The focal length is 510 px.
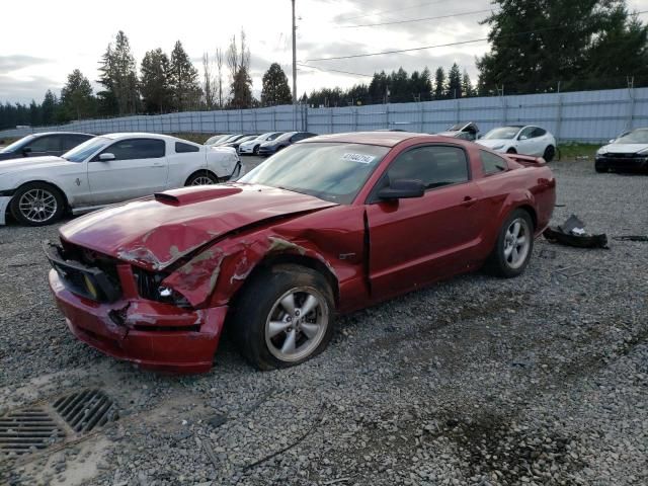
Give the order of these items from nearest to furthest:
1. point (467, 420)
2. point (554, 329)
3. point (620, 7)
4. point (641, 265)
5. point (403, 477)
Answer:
1. point (403, 477)
2. point (467, 420)
3. point (554, 329)
4. point (641, 265)
5. point (620, 7)

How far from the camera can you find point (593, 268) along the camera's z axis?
5.57m

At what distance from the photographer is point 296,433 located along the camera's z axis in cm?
268

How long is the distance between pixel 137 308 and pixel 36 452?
2.78ft

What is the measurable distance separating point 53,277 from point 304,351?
73.1 inches

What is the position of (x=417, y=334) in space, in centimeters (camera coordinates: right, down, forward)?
(72, 70, 390)

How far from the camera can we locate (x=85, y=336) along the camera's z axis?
3.23 meters

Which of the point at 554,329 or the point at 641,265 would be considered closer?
the point at 554,329

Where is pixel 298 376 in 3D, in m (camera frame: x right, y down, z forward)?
(-0.16, 0.85, 3.24)

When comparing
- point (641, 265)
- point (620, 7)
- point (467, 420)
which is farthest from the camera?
point (620, 7)

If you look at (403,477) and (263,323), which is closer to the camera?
(403,477)

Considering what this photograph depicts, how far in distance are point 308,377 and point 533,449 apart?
1.34 metres

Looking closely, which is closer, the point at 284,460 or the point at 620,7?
the point at 284,460

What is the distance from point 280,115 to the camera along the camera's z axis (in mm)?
37656

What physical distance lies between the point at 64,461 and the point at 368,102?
3307 centimetres

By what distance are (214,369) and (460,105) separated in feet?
84.9

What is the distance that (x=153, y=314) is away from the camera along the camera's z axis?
9.41 feet

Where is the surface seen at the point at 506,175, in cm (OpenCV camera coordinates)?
(181, -67, 505)

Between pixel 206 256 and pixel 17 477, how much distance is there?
4.54ft

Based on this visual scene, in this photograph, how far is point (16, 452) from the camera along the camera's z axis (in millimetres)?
2557

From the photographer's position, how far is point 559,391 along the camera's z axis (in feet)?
10.1

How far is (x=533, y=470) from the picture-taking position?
2402 millimetres

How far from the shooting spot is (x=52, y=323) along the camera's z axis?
4164 mm
